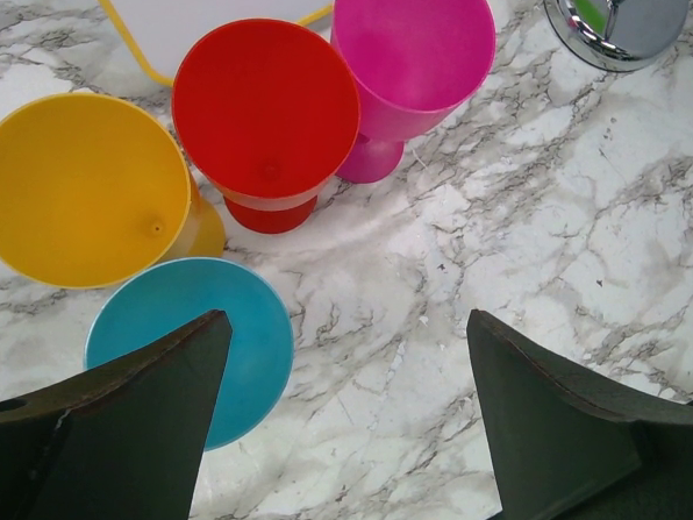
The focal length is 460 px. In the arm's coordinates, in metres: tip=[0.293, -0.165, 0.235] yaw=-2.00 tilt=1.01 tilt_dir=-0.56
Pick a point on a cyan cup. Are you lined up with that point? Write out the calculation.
Cyan cup: pixel (172, 292)
Going straight down, the gripper lands at: (304, 318)
Gap right in the image ≈ -0.072 m
Gap up in the image ≈ 0.013 m
Image right, in the arm's axes = (cos(yaw), sin(yaw)) = (cos(-2.00), sin(-2.00)) = (-0.416, -0.909)
Image up, in the arm's axes = (-sin(yaw), cos(yaw)) = (0.909, -0.416)
Move = gap right × image right + gap up × image up = -0.072 × (-0.416, -0.909) + 0.013 × (0.909, -0.416) = (0.042, 0.060) m
New position = tip + move = (0.293, -0.165) + (0.042, 0.060) = (0.335, -0.105) m
Distance to move = √(0.042² + 0.060²) = 0.073 m
Lined up (within 0.02 m)? 0.073 ≥ 0.02, so no
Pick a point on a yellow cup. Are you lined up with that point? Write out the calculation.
Yellow cup: pixel (98, 201)
Going straight down, the gripper lands at: (304, 318)
Gap right in the image ≈ -0.120 m
Gap up in the image ≈ 0.064 m
Image right, in the arm's axes = (cos(yaw), sin(yaw)) = (cos(-2.00), sin(-2.00)) = (-0.416, -0.909)
Image up, in the arm's axes = (-sin(yaw), cos(yaw)) = (0.909, -0.416)
Move = gap right × image right + gap up × image up = -0.120 × (-0.416, -0.909) + 0.064 × (0.909, -0.416) = (0.108, 0.082) m
New position = tip + move = (0.293, -0.165) + (0.108, 0.082) = (0.401, -0.083) m
Distance to move = √(0.108² + 0.082²) = 0.136 m
Lined up (within 0.02 m)? 0.136 ≥ 0.02, so no
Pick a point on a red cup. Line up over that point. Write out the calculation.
Red cup: pixel (265, 105)
Going straight down, the gripper lands at: (304, 318)
Gap right in the image ≈ -0.032 m
Gap up in the image ≈ 0.121 m
Image right, in the arm's axes = (cos(yaw), sin(yaw)) = (cos(-2.00), sin(-2.00)) = (-0.416, -0.909)
Image up, in the arm's axes = (-sin(yaw), cos(yaw)) = (0.909, -0.416)
Move = gap right × image right + gap up × image up = -0.032 × (-0.416, -0.909) + 0.121 × (0.909, -0.416) = (0.123, -0.021) m
New position = tip + move = (0.293, -0.165) + (0.123, -0.021) = (0.416, -0.186) m
Distance to move = √(0.123² + (-0.021)²) = 0.125 m
Lined up before the move (within 0.02 m)? 0.125 ≥ 0.02, so no
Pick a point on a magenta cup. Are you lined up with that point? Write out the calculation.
Magenta cup: pixel (415, 38)
Going straight down, the gripper lands at: (304, 318)
Gap right in the image ≈ 0.056 m
Gap up in the image ≈ 0.170 m
Image right, in the arm's axes = (cos(yaw), sin(yaw)) = (cos(-2.00), sin(-2.00)) = (-0.416, -0.909)
Image up, in the arm's axes = (-sin(yaw), cos(yaw)) = (0.909, -0.416)
Move = gap right × image right + gap up × image up = 0.056 × (-0.416, -0.909) + 0.170 × (0.909, -0.416) = (0.131, -0.122) m
New position = tip + move = (0.293, -0.165) + (0.131, -0.122) = (0.424, -0.287) m
Distance to move = √(0.131² + (-0.122)²) = 0.179 m
Lined up (within 0.02 m)? 0.179 ≥ 0.02, so no
